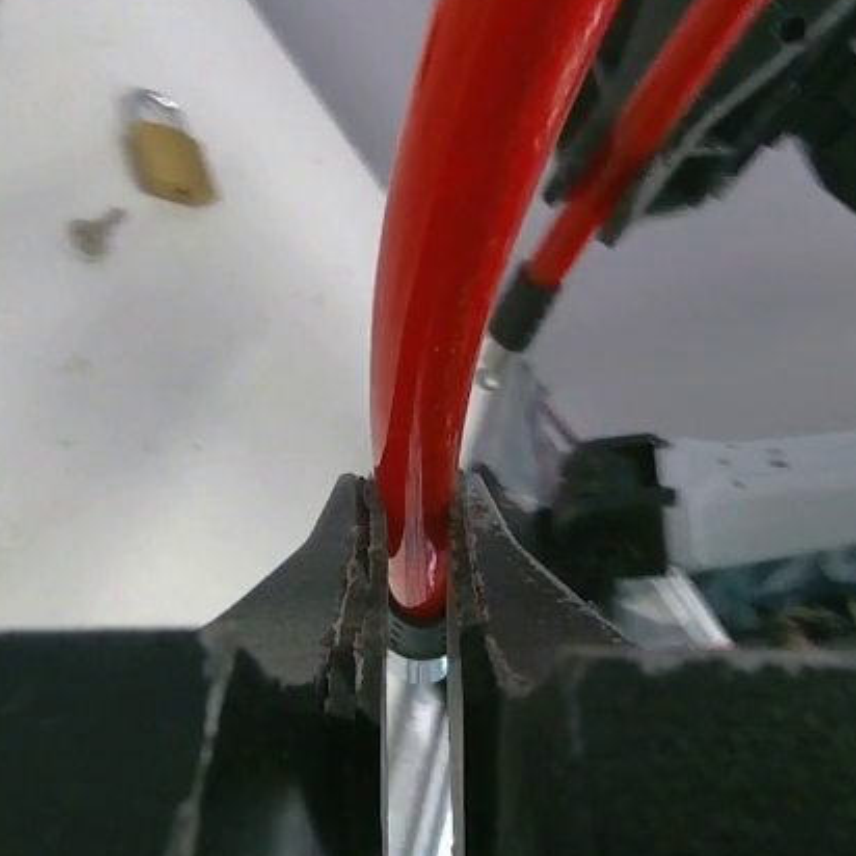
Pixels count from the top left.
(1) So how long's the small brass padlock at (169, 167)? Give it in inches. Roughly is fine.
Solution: 3
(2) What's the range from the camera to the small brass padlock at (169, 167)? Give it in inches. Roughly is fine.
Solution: 18
